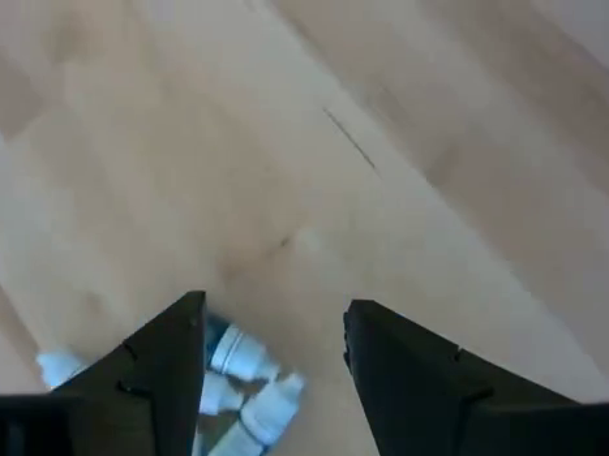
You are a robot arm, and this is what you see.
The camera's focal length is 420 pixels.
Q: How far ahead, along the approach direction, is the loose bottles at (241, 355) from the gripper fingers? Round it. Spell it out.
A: Five centimetres
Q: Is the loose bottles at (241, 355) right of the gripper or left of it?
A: Left
